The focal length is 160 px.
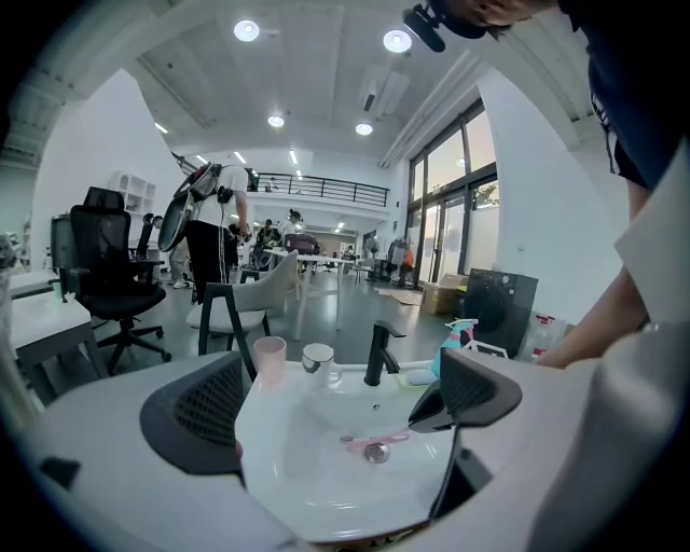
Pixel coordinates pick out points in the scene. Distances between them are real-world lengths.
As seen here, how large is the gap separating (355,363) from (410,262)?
4.26m

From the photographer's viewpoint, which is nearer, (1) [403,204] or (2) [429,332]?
(2) [429,332]

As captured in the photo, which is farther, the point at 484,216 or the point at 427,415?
the point at 484,216

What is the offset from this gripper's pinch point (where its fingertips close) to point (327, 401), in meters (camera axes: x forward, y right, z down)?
(0.219, -0.047, 0.252)

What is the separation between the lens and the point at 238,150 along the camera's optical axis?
5.30 meters

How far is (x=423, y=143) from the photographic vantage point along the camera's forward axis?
14.331 feet

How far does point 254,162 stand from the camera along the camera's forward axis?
5757 millimetres

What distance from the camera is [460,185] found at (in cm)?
308.3

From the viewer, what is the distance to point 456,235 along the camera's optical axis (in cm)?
336.3

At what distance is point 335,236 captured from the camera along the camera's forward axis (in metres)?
6.88

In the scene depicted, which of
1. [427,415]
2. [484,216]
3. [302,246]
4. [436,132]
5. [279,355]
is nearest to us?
[427,415]

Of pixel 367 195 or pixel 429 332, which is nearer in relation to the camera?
pixel 429 332

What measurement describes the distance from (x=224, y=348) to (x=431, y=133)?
22.008ft

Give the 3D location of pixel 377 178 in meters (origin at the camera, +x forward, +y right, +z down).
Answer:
(6.371, 1.462, -4.035)

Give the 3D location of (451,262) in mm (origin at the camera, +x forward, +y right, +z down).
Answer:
(3501, 2560, -245)

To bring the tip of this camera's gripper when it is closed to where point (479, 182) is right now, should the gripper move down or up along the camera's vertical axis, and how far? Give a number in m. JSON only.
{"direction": "up", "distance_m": 1.975}

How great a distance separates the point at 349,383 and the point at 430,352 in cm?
148.0

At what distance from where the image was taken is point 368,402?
0.34 m

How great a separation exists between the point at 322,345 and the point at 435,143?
20.631 feet

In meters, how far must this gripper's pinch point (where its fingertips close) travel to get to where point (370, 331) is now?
1.90

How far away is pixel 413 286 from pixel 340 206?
163.64 inches

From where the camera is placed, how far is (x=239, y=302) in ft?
1.95

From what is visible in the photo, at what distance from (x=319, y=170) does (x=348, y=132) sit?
1.93 m

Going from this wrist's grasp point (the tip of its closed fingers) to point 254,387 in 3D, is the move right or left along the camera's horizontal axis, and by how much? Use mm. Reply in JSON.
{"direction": "left", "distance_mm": 221}

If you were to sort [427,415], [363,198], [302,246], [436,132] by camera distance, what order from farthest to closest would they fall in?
[363,198], [436,132], [302,246], [427,415]

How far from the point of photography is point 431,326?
7.058 ft

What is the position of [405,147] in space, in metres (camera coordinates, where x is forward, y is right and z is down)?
(4.876, 2.252, -4.553)
